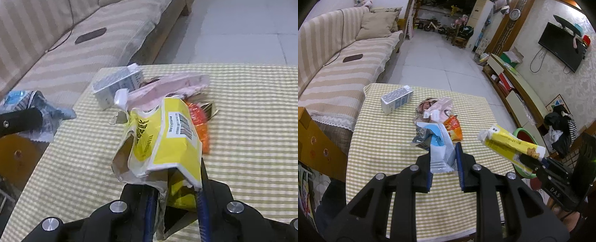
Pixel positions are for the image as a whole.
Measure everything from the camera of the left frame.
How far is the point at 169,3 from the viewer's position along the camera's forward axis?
4.179ft

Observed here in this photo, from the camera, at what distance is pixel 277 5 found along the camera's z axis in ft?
5.243

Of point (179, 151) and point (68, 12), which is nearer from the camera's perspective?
point (179, 151)

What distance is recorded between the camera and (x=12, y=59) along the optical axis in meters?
0.914

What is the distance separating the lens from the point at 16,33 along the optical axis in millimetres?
913

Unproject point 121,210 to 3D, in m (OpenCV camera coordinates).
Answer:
(-0.011, 0.034, 0.080)

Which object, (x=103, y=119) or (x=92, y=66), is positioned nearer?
(x=103, y=119)

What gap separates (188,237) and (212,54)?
1234 millimetres

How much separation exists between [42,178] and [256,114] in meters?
0.417

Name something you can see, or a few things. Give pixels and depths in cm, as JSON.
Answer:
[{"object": "blue wrapper", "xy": [34, 102], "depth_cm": 19.7}, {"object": "crumpled yellow bag", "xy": [164, 146], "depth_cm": 10.4}]

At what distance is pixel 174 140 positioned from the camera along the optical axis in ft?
0.350

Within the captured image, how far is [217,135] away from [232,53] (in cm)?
109.3

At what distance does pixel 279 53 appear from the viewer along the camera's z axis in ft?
3.703

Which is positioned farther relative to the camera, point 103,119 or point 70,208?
point 103,119

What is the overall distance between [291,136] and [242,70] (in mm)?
192

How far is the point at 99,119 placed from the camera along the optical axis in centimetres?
45.7

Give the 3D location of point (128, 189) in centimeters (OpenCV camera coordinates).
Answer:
(-1.0, 3.0, 9.4)

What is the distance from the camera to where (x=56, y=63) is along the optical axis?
927 mm
